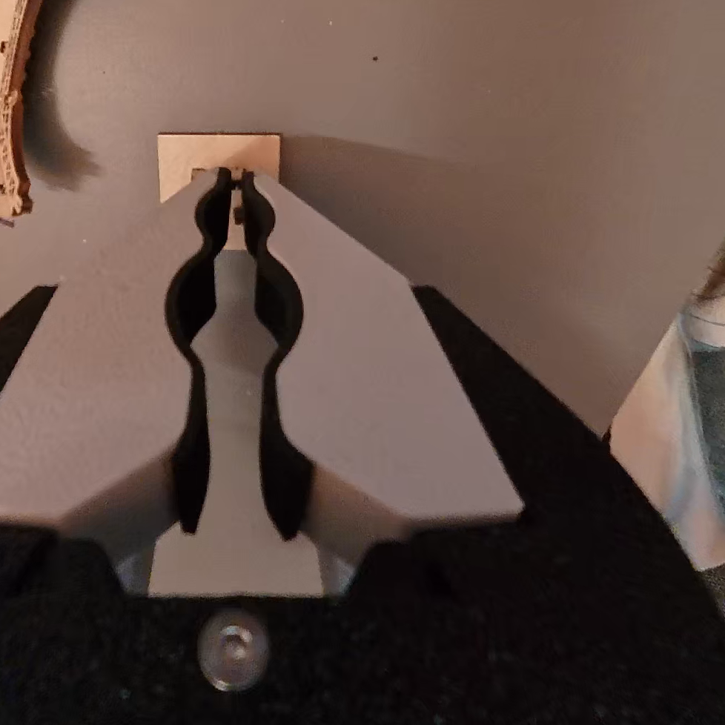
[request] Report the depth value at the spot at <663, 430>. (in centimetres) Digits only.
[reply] 28.9
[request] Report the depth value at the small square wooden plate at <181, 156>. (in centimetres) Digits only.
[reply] 14.4
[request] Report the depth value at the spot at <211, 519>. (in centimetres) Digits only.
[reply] 21.1
